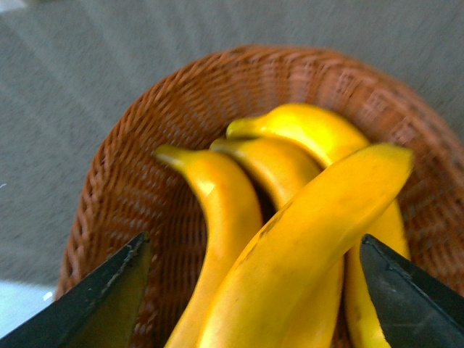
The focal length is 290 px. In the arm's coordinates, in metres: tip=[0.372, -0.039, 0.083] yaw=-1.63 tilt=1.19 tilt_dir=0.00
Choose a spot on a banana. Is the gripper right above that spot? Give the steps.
Banana: at (222, 188)
Going straight down, the gripper lands at: (258, 272)
Error right in the picture ≈ -0.022 m
Error up in the picture ≈ 0.067 m
Picture right, in the arm's axes = (cos(yaw), sin(yaw)) = (cos(-1.63), sin(-1.63)) = (-0.059, -0.998)
Picture up, in the arm's axes = (-sin(yaw), cos(yaw)) = (0.998, -0.059)
Move = error right × picture right + error up × picture up = -0.022 × (-0.059, -0.998) + 0.067 × (0.998, -0.059) = (0.068, 0.018) m
New position = tip + move = (0.372, -0.039) + (0.068, 0.018) = (0.440, -0.021) m
Length of the move = √(0.068² + 0.018²) = 0.070 m
Lined up (within 0.02 m)? 0.070 ≥ 0.02, so no
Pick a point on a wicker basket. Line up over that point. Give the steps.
Wicker basket: at (131, 196)
Going straight down, the gripper lands at: (258, 272)
Error right in the picture ≈ -0.097 m
Error up in the picture ≈ 0.081 m
Picture right, in the arm's axes = (cos(yaw), sin(yaw)) = (cos(-1.63), sin(-1.63)) = (-0.059, -0.998)
Picture up, in the arm's axes = (-sin(yaw), cos(yaw)) = (0.998, -0.059)
Move = error right × picture right + error up × picture up = -0.097 × (-0.059, -0.998) + 0.081 × (0.998, -0.059) = (0.087, 0.092) m
New position = tip + move = (0.372, -0.039) + (0.087, 0.092) = (0.459, 0.053) m
Length of the move = √(0.087² + 0.092²) = 0.127 m
Lined up before the move (within 0.02 m)? 0.127 ≥ 0.02, so no
